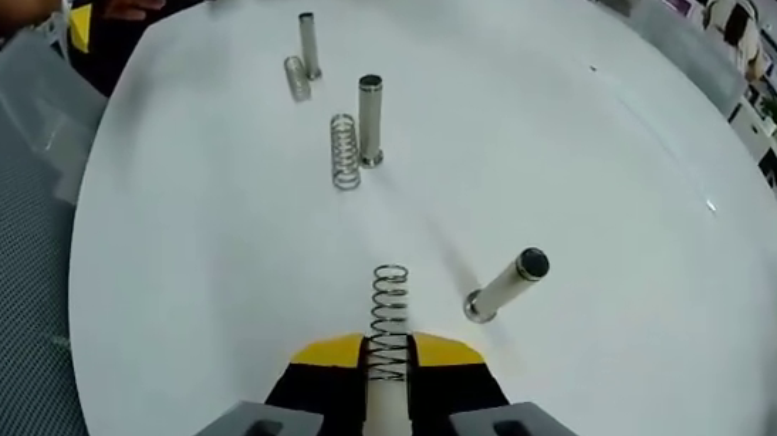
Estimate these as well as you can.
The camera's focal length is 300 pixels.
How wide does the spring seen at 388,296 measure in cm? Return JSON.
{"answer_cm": 1.6}
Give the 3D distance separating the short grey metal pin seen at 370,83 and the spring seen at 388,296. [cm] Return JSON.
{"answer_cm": 10.4}
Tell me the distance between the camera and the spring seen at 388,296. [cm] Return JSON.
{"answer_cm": 14.0}
